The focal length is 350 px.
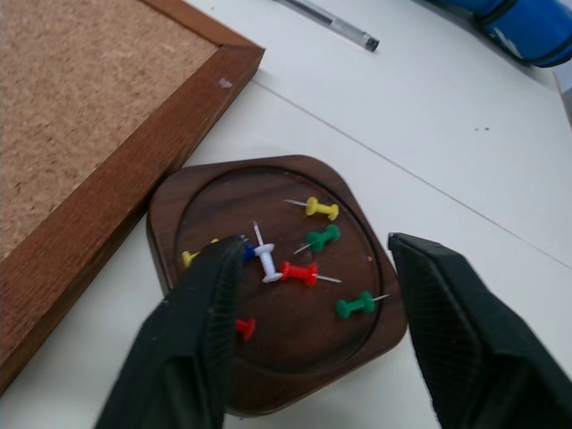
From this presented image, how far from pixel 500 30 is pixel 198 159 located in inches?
15.07

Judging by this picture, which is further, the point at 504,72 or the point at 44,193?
the point at 504,72

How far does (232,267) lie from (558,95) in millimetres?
467

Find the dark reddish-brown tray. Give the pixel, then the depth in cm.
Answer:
(192, 191), 13.1 cm

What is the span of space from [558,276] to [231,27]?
263 millimetres

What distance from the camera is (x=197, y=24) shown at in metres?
0.179

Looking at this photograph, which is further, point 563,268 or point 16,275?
point 563,268

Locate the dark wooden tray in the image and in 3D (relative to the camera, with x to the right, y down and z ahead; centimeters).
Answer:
(329, 261), at (2.0, 2.0, 15.1)

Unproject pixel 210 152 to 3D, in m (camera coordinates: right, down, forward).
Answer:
(-0.032, -0.028, 0.157)

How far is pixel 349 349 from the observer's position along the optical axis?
0.434 feet

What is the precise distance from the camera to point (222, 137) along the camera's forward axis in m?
0.164

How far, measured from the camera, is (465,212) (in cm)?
22.1

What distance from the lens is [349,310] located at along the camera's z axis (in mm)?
139

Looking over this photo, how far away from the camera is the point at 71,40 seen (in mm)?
144

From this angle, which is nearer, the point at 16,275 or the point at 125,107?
the point at 16,275

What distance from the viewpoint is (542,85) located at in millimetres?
386

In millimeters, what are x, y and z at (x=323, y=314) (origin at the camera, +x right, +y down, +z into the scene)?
(16, 39, 137)

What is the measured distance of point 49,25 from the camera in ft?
0.471
